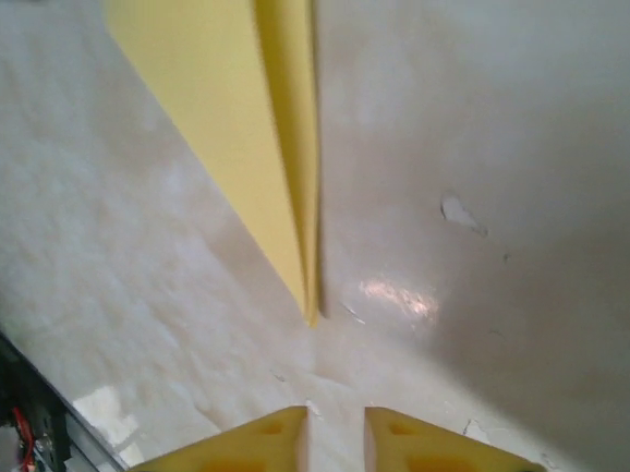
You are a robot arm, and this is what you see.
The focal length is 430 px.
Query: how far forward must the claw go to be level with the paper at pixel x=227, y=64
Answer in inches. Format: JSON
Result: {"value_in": 2.8}
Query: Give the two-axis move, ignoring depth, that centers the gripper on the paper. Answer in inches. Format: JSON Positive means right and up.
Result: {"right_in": -1.3, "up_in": 2.8}
